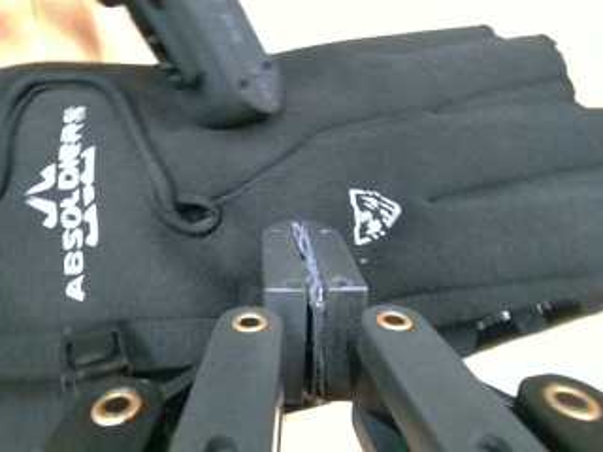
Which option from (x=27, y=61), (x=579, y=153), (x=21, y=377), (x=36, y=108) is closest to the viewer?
(x=21, y=377)

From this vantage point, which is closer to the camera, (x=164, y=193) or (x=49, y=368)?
(x=49, y=368)

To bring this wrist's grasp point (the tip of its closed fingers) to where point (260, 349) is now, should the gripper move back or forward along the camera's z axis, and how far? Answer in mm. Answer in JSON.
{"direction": "back", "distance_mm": 48}

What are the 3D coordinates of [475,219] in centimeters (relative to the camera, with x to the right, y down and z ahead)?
(5.9, -0.2, 14.6)

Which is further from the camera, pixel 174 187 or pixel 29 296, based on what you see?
pixel 174 187

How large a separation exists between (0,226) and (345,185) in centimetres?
11.1

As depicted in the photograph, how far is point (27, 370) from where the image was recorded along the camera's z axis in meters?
0.09

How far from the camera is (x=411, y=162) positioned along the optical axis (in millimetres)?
158

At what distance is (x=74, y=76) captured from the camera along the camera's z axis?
136 mm

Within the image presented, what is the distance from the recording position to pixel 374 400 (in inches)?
2.84

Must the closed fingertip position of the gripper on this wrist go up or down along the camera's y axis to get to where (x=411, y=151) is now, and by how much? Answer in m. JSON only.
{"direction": "up", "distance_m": 0.037}

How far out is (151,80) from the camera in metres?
0.15

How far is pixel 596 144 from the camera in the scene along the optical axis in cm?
17.6

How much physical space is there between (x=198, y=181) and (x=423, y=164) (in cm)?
8.4

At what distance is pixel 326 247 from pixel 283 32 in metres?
0.12

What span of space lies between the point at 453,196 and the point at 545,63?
0.278 ft

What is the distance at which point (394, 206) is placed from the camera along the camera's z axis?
0.15m

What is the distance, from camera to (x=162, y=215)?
125 millimetres

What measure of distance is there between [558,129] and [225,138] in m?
0.14

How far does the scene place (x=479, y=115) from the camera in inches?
6.95

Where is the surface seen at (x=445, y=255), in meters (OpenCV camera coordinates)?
(0.046, 0.009, 0.137)

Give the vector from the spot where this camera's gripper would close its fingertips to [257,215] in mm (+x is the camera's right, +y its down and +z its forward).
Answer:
(-13, -12, 22)

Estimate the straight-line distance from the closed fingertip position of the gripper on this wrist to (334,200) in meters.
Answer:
0.04

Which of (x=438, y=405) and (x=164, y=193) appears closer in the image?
(x=438, y=405)

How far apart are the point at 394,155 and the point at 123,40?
0.12 m

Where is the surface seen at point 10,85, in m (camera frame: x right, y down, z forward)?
(-0.103, -0.050, 0.135)

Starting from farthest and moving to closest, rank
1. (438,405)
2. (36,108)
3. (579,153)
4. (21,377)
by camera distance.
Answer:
(579,153)
(36,108)
(21,377)
(438,405)
